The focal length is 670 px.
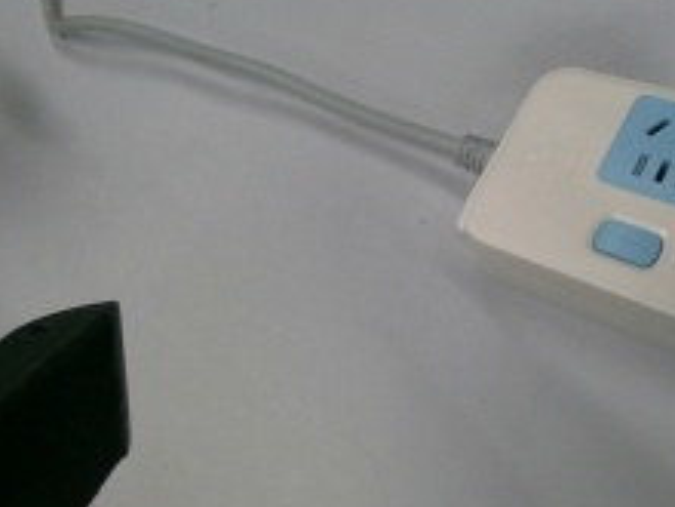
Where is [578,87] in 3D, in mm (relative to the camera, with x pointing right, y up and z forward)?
(77, 53, 211)

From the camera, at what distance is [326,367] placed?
0.23 metres

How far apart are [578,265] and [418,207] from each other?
0.07 metres

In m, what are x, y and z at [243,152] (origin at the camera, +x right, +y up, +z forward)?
(-0.039, 0.043, 0.290)

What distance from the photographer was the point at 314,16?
31.4 centimetres

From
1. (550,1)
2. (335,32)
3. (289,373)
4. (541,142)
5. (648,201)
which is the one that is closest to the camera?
(648,201)

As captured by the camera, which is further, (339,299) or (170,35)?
(170,35)

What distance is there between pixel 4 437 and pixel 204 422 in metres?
0.17

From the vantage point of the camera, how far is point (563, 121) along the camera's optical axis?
0.21 m

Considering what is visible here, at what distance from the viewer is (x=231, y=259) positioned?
266mm

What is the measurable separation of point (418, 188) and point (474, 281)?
4.5 cm

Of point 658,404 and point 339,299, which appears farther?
point 339,299

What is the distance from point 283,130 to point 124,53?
12.0 cm

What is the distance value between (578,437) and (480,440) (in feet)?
0.10

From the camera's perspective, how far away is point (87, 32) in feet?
1.22

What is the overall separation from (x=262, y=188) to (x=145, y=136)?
0.08 m

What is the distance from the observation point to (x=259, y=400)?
0.23 metres

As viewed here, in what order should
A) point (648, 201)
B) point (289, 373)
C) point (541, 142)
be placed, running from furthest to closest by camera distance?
point (289, 373) → point (541, 142) → point (648, 201)

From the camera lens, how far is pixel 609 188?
19.2 cm

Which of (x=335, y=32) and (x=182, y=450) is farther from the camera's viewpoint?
(x=335, y=32)

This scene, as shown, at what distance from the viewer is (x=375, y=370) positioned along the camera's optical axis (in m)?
0.22

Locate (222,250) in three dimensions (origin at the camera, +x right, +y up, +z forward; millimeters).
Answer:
(-45, 1, 270)

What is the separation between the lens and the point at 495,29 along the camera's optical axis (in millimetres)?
272
